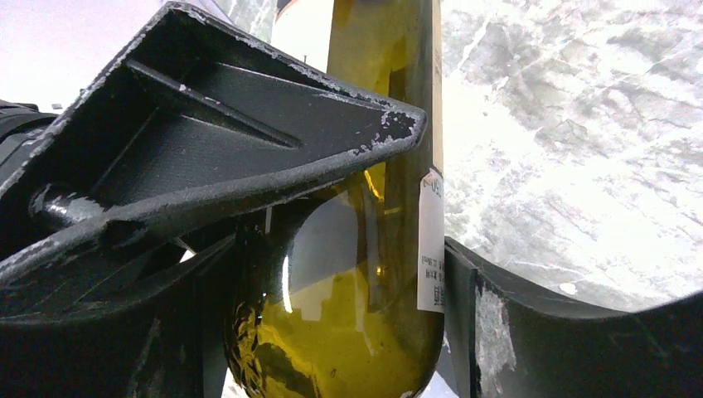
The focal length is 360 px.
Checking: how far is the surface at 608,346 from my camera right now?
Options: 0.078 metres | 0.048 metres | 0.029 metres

0.048 metres

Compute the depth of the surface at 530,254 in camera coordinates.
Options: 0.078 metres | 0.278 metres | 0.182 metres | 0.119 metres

0.278 metres

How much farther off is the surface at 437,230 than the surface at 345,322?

0.021 metres

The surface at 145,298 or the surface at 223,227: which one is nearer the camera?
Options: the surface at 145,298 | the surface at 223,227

the surface at 145,298

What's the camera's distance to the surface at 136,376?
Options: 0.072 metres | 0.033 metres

0.072 metres

